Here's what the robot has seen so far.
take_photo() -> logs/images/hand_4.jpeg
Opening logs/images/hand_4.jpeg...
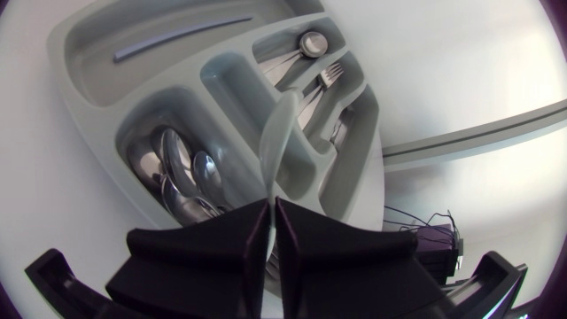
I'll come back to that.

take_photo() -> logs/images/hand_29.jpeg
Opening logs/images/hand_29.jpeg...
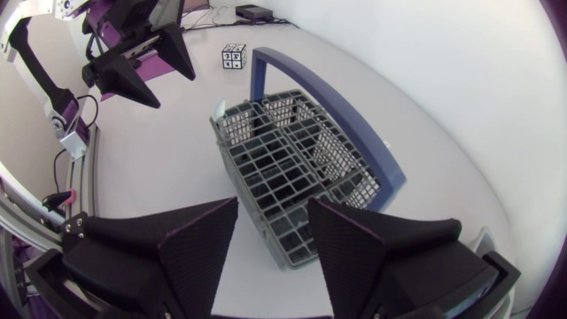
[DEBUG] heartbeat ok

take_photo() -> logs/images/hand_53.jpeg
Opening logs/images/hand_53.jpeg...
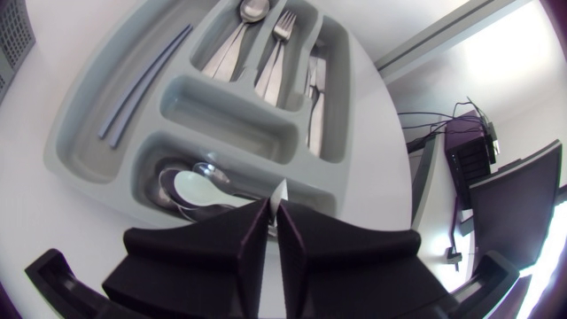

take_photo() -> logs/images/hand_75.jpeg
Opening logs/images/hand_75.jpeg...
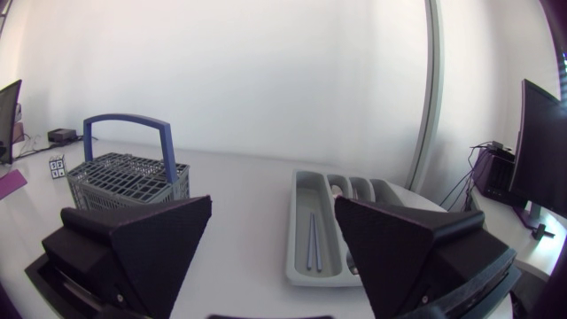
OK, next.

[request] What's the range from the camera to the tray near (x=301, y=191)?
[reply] 54.7 centimeters
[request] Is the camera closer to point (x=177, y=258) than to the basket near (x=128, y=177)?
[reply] yep
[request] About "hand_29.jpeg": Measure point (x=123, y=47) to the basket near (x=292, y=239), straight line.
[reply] 28.3 centimeters
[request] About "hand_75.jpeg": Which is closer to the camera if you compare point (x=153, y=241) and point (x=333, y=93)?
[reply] point (x=153, y=241)
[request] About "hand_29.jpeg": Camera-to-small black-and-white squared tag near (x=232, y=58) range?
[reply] 54.1 centimeters
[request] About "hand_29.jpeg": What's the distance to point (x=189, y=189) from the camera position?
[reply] 32.4 centimeters
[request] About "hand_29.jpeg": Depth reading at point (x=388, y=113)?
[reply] 47.9 centimeters
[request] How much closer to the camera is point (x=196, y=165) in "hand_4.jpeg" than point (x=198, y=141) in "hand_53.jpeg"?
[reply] 2.1 centimeters
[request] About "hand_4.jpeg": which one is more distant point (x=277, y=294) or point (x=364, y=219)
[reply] point (x=364, y=219)
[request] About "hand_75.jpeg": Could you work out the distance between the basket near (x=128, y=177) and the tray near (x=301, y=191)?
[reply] 42.8 centimeters
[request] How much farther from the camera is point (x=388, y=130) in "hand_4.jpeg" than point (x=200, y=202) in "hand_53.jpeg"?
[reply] 54.7 centimeters
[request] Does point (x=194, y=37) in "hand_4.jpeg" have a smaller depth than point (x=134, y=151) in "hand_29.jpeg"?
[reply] yep
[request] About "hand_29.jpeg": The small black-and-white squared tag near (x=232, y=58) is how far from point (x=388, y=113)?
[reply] 46.9 centimeters
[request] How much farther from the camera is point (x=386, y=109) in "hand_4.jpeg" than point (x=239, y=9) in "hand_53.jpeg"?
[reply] 38.7 centimeters
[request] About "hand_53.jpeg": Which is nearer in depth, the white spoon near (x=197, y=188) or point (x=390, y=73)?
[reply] the white spoon near (x=197, y=188)
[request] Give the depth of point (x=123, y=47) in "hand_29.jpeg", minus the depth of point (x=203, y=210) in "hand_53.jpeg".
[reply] 2.7 centimeters
